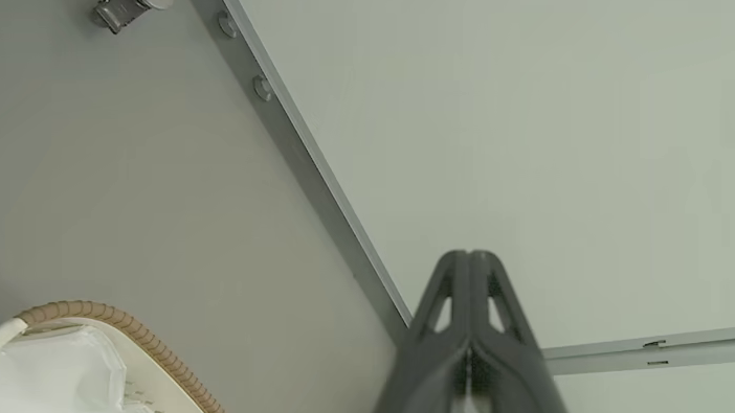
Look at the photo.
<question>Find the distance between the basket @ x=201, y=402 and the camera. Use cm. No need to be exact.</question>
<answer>Around 43 centimetres.</answer>
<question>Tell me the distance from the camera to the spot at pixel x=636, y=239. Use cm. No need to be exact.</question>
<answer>Around 68 centimetres.</answer>
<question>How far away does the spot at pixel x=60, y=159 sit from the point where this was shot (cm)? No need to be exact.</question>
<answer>Around 54 centimetres.</answer>
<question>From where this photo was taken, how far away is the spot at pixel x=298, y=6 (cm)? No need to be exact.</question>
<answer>Around 66 centimetres.</answer>
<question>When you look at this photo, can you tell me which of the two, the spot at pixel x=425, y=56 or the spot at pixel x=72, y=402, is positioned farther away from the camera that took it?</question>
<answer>The spot at pixel x=425, y=56.</answer>
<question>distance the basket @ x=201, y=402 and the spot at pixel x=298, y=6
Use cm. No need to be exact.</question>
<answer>Around 47 centimetres.</answer>
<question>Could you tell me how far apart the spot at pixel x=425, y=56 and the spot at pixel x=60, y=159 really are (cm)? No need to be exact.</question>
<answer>Around 41 centimetres.</answer>
